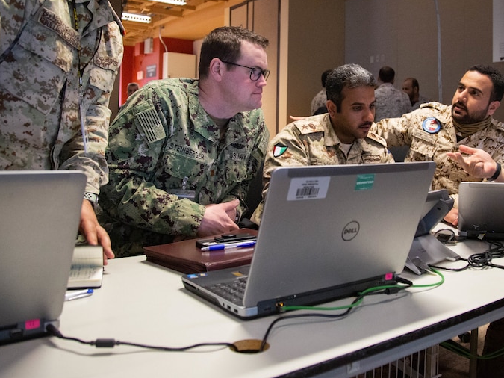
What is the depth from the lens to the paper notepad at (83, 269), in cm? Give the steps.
Edges: (85, 244), (85, 288)
Physical span across the line of sight ≈ 10.2 cm
Apparent span = 288 − 244 = 44 px
Focal length ≈ 510 px
Depth = focal length × physical span / apparent span = 510 × 10.2 / 44 = 118.2 cm
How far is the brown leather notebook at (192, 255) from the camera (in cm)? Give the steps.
Edges: (145, 255), (257, 233)
Physical span across the line of sight ≈ 29.1 cm
Apparent span = √((257 − 145)² + (255 − 233)²) = 114 px
Depth = focal length × physical span / apparent span = 510 × 29.1 / 114 = 130.2 cm
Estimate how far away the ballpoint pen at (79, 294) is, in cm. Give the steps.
Edges: (65, 296), (93, 292)
Physical span across the line of sight ≈ 6.1 cm
Apparent span = √((93 − 65)² + (296 − 292)²) = 28 px
Depth = focal length × physical span / apparent span = 510 × 6.1 / 28 = 111.1 cm
